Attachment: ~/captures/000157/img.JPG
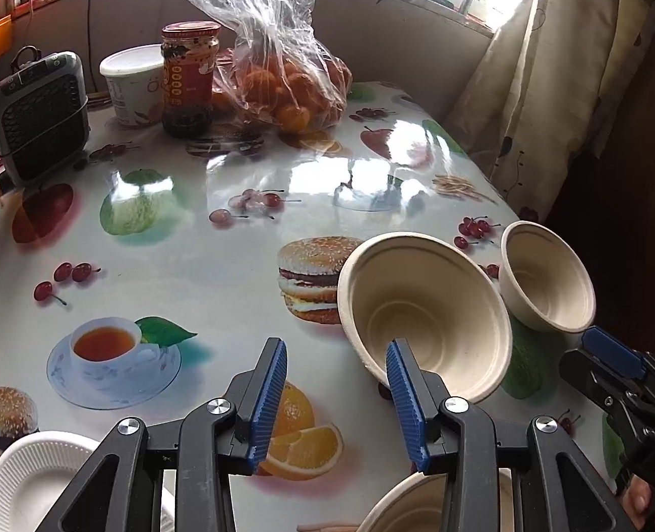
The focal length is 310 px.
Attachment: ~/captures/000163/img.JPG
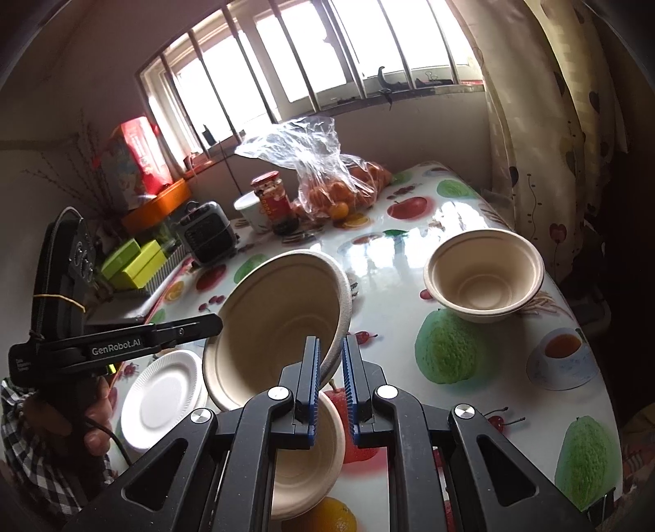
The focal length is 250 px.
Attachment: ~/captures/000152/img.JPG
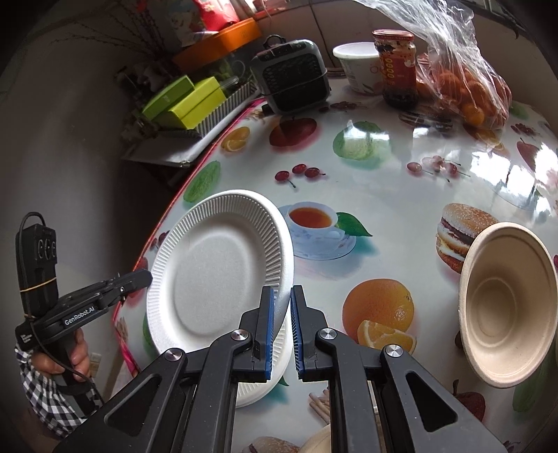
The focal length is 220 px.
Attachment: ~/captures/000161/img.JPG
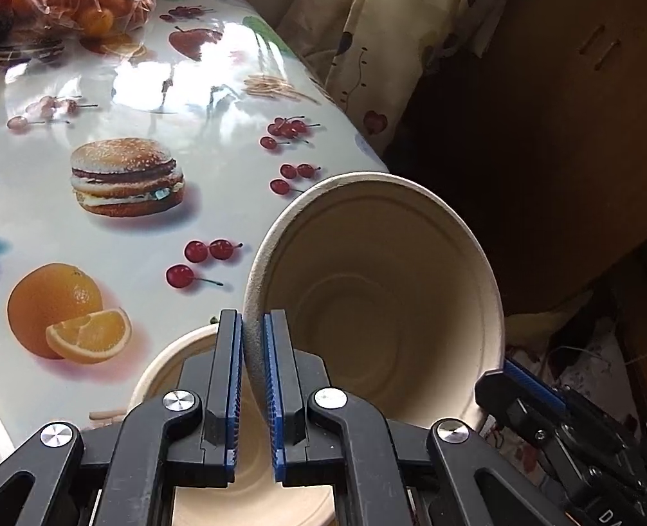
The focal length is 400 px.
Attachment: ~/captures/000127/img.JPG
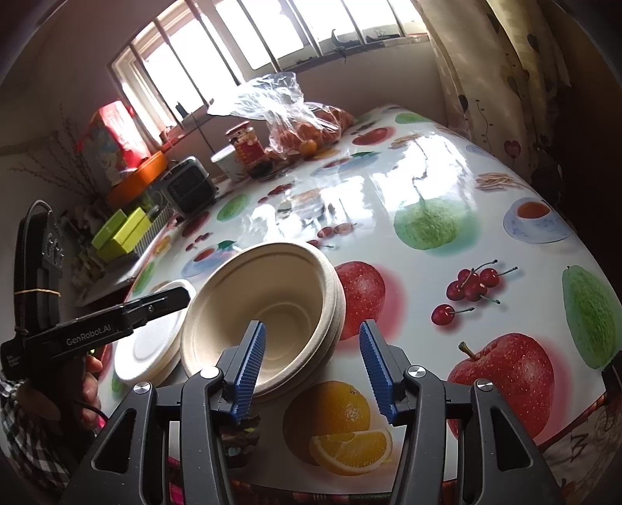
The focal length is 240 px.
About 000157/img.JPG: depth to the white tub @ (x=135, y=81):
25.9 cm.
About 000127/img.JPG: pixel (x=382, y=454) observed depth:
10.8 cm.
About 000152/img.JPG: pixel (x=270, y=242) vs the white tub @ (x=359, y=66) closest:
Pixel (x=270, y=242).
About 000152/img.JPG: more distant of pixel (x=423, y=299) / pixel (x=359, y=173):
Pixel (x=359, y=173).
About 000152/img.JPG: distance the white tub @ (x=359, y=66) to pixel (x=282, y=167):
23.6 cm.
